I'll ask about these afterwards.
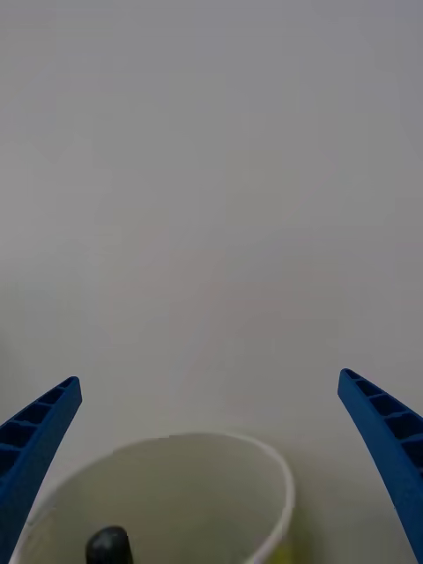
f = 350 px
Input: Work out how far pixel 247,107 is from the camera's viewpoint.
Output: 0.314 m.
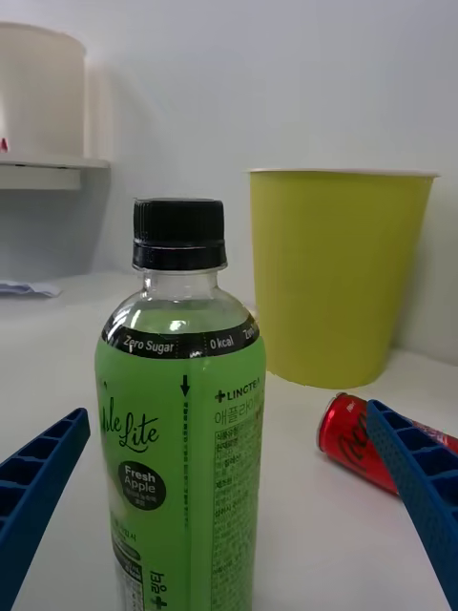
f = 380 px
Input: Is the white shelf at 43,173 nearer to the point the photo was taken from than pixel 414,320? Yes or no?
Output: No.
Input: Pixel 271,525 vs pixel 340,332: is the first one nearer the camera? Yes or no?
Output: Yes.
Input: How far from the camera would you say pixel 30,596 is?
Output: 0.202 m.
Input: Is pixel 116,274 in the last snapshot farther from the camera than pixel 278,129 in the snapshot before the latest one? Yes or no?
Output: Yes.
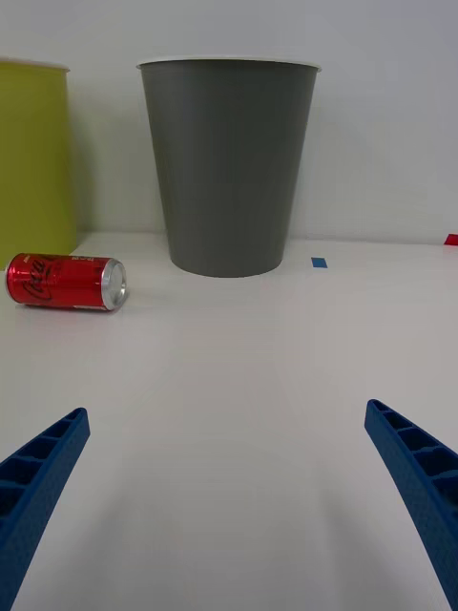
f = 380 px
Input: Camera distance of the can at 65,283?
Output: 0.356 m.
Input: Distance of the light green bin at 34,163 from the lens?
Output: 0.436 m.
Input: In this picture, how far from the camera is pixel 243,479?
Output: 0.213 m.
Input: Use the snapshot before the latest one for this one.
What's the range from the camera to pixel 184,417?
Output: 0.116 m.
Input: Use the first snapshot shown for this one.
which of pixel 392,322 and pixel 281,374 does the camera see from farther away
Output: Pixel 281,374.
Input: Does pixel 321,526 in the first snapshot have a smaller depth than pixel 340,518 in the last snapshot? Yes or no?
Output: No.
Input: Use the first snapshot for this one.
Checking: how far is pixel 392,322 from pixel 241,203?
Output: 0.164 m.
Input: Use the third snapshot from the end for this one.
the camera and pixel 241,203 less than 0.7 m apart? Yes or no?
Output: Yes.
